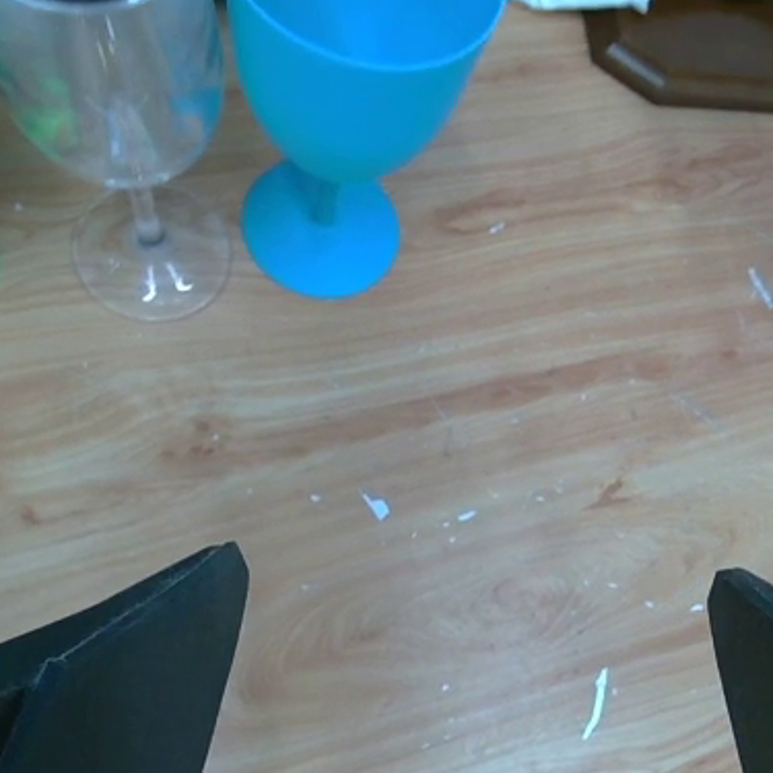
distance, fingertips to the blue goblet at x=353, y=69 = 16.0 centimetres.
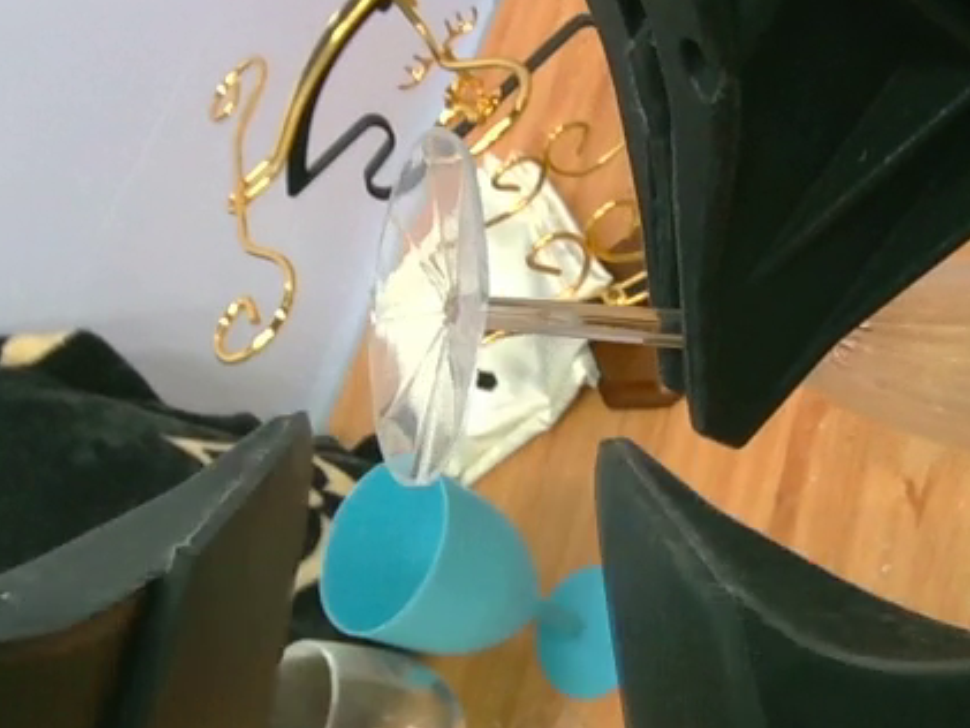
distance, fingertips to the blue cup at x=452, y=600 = 26.6 centimetres.
